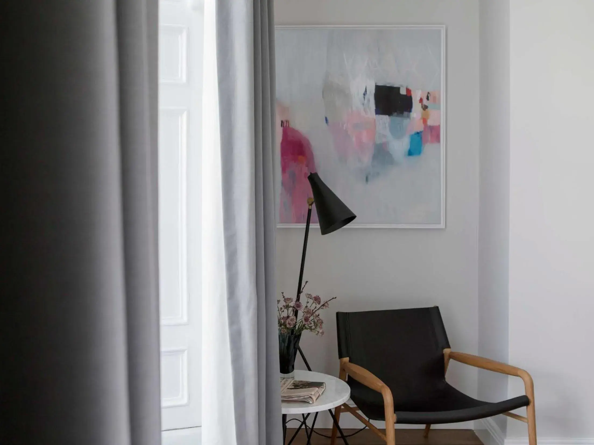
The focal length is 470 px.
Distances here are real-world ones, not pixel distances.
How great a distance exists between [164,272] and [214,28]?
1196 mm

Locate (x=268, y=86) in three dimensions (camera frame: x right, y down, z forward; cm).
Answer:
(-10, -48, 167)

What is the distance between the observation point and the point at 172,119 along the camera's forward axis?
2.23 metres

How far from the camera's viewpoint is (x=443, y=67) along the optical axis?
2754mm

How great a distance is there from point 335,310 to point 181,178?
121 cm

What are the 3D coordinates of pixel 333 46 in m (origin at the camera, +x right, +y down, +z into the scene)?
(0.22, -1.04, 2.76)

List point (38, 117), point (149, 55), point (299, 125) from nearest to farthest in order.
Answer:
point (38, 117) < point (149, 55) < point (299, 125)

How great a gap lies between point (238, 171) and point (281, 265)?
1.55 metres

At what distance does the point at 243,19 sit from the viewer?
4.27ft

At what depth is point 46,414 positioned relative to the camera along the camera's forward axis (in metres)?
0.26

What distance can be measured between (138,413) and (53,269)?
0.64ft

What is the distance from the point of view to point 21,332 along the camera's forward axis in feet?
0.81

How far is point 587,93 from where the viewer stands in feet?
7.82

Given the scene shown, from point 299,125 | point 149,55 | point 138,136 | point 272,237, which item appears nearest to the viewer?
point 138,136

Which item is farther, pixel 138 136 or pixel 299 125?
pixel 299 125

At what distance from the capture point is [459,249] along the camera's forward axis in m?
2.79

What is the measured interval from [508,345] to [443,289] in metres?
0.51

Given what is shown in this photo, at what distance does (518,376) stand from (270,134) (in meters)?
1.50

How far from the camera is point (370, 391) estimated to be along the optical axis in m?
2.27

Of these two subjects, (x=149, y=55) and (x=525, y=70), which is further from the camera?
(x=525, y=70)

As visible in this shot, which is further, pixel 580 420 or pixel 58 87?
pixel 580 420

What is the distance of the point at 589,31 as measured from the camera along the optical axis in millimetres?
2383

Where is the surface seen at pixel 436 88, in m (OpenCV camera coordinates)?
(0.82, -0.79, 2.76)
